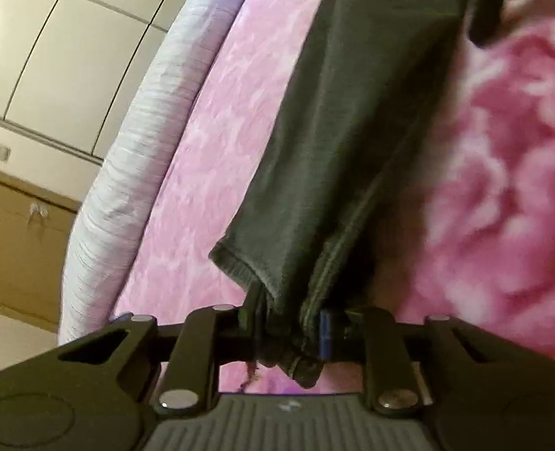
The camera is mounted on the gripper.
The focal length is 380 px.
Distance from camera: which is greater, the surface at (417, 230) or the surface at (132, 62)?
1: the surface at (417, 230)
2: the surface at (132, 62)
2
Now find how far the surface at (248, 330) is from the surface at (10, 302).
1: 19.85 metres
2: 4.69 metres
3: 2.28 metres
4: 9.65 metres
3
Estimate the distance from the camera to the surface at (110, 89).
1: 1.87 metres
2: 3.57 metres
1
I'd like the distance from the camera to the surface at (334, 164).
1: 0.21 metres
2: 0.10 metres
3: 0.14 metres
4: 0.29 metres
3
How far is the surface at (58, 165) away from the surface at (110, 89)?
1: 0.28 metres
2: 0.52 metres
2
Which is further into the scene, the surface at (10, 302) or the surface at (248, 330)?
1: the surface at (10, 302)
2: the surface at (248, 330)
1
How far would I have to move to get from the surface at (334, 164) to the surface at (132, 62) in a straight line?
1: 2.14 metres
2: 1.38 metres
1
